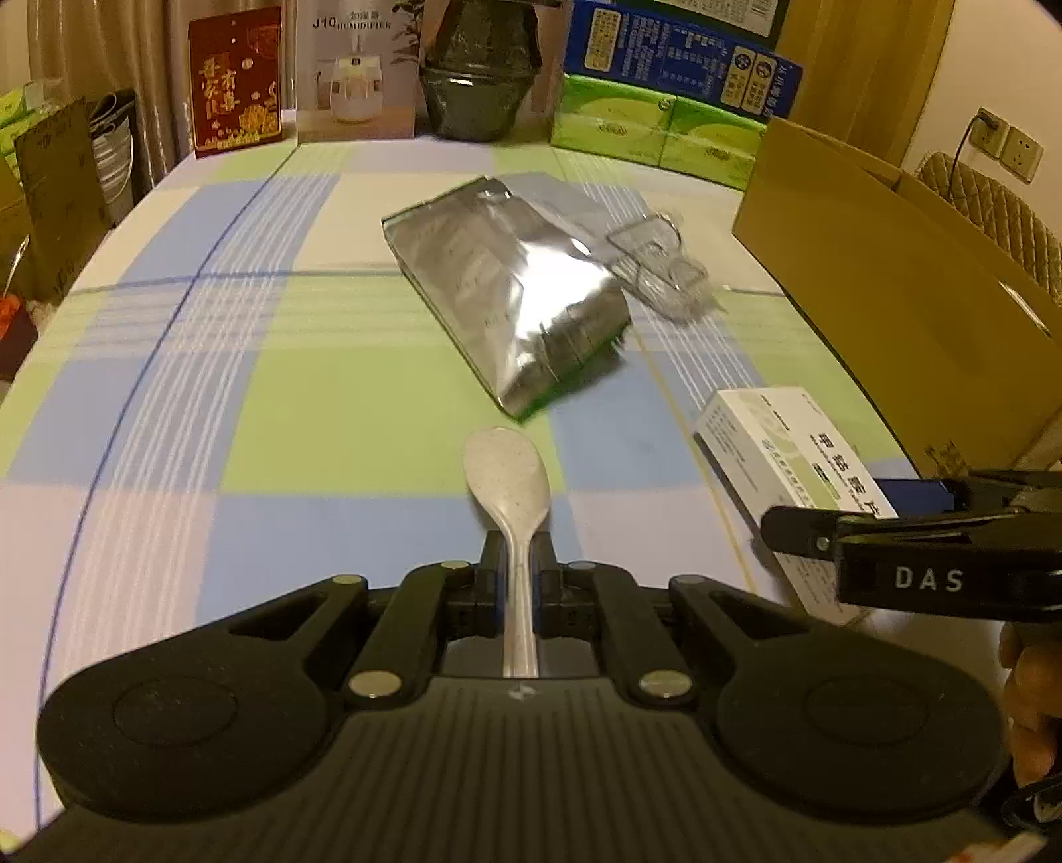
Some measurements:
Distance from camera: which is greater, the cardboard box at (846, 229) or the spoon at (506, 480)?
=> The cardboard box
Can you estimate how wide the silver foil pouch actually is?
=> 8.1cm
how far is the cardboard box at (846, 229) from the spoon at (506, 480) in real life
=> 30.7cm
